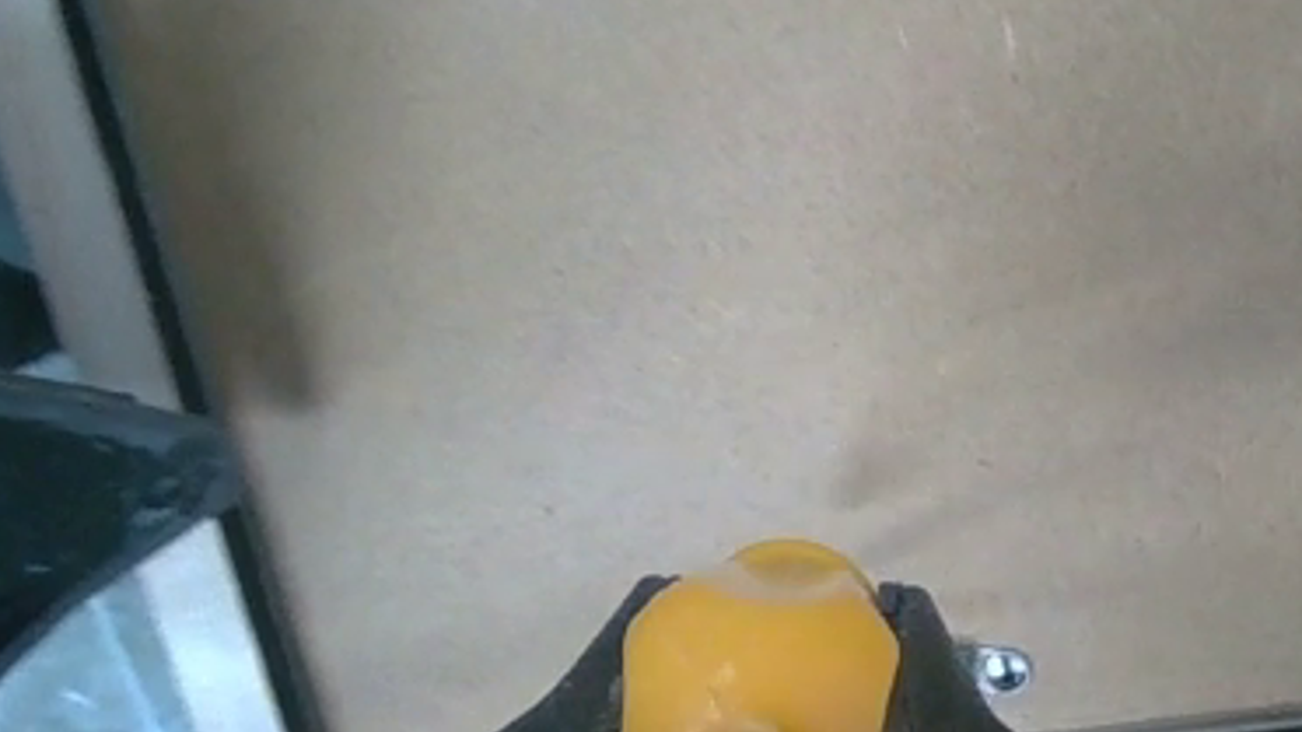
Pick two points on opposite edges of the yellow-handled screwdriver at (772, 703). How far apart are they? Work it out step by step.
Actual span ≈ 1.9 cm
Edge pixels: (623, 693), (888, 712)
Span in the image = sqrt((888 - 623)^2 + (712 - 693)^2) = 266 px
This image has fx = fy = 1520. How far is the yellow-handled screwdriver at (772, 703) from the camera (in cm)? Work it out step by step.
Distance from the camera = focal length * actual span / span in the image = 1520 * 1.9 / 266 = 10.9 cm
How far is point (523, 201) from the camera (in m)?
0.218
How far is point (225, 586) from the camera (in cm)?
23.3
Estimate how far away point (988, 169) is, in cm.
20.9
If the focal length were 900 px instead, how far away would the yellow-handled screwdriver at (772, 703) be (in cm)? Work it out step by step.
Distance from the camera = focal length * actual span / span in the image = 900 * 1.9 / 266 = 6.4 cm
